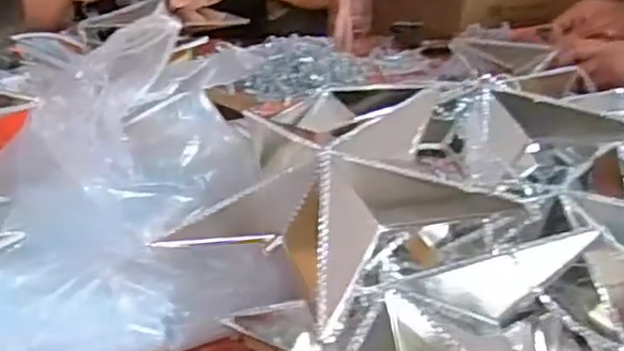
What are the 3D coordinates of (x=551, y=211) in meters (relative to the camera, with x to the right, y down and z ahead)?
(0.175, 0.027, 0.553)

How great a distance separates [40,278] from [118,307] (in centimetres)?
6.7

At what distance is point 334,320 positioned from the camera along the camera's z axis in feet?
1.436

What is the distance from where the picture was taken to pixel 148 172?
1.990 feet

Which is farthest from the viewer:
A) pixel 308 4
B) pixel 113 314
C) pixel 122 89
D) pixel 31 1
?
pixel 31 1

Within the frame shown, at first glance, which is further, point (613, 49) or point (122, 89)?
point (613, 49)

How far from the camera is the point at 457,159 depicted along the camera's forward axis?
606 millimetres

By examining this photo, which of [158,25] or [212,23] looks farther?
[212,23]

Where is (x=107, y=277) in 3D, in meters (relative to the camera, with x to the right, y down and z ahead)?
(-0.154, 0.077, 0.530)

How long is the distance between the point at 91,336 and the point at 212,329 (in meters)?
0.089

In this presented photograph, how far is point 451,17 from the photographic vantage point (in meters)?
2.197

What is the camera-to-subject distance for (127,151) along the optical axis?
620 mm

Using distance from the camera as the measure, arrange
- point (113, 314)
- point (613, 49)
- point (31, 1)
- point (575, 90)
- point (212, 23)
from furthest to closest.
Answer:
point (31, 1), point (212, 23), point (613, 49), point (575, 90), point (113, 314)

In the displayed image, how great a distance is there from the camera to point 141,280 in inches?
20.99

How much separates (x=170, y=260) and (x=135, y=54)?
0.194 metres

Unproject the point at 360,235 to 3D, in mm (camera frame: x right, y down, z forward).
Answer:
(31, 40, 482)

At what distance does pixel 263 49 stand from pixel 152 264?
0.668 metres

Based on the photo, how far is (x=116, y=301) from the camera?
523 millimetres

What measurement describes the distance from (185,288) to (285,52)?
2.168 ft

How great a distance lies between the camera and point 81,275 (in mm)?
533

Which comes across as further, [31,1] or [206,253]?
[31,1]

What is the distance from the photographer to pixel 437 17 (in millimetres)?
2331

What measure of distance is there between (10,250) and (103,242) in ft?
0.261
